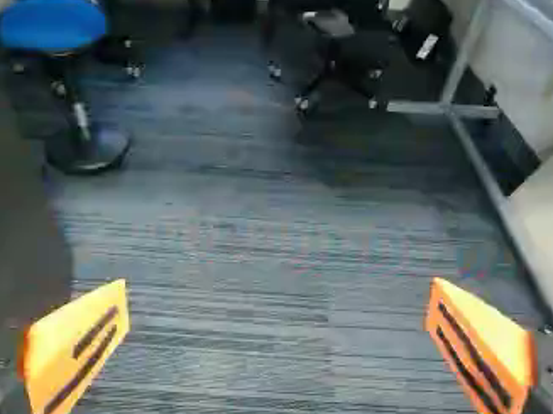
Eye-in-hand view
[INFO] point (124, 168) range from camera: 1.59 metres.
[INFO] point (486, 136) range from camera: 1.94 metres.
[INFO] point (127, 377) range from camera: 1.02 metres.
